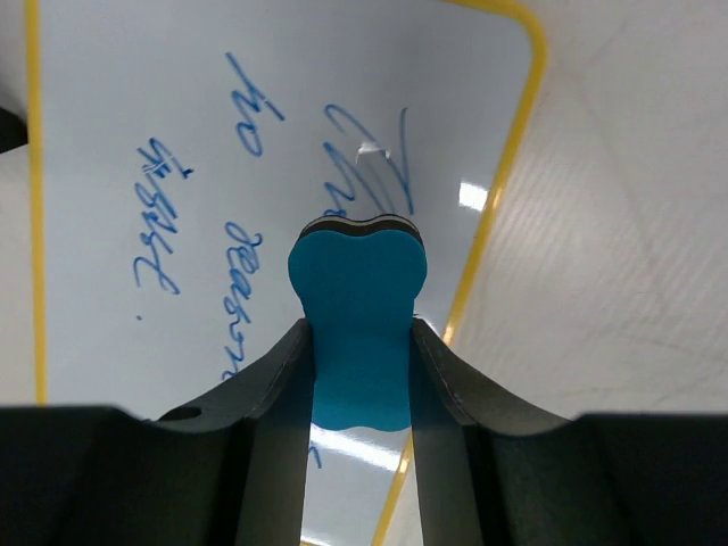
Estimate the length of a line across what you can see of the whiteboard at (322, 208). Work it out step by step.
Real size: about 21.8 cm
Edge pixels: (34, 208), (494, 208)
Size in the image = 494 - 34 = 460 px
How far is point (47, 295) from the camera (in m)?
0.23
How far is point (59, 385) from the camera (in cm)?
24.8
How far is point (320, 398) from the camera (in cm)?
14.3
